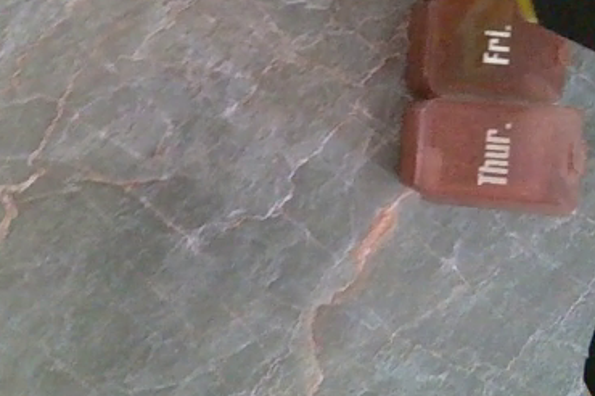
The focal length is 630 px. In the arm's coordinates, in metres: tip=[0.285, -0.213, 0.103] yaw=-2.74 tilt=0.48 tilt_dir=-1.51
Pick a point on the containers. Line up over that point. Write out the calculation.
Containers: at (489, 92)
Where the gripper would land: (221, 238)
Offset right in the image ≈ 0.069 m
Offset up in the image ≈ 0.040 m
Image right, in the arm's axes = (cos(yaw), sin(yaw)) = (cos(-2.74), sin(-2.74)) = (-0.920, -0.391)
Image up, in the arm's axes = (-sin(yaw), cos(yaw)) = (0.391, -0.920)
Move = offset right · image right + offset up · image up = 0.069 · (-0.920, -0.391) + 0.040 · (0.391, -0.920) = (-0.048, -0.064) m
Goal = tip + move = (0.285, -0.213) + (-0.048, -0.064) = (0.237, -0.277) m
Length of the move = √((-0.048)² + (-0.064)²) = 0.080 m
Lined up already (within 0.02 m)? 0.080 ≥ 0.02, so no
